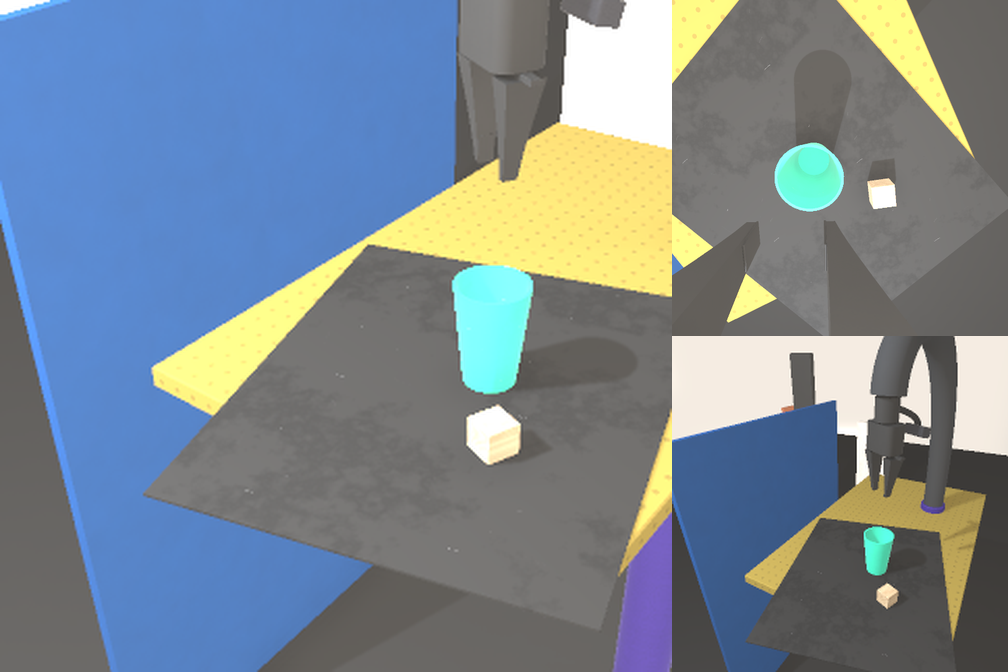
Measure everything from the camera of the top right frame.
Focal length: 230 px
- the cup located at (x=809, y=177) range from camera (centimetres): 35
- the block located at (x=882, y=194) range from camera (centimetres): 35
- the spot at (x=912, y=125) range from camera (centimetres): 36
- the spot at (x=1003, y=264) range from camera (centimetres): 151
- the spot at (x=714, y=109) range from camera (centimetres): 34
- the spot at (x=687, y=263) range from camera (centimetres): 40
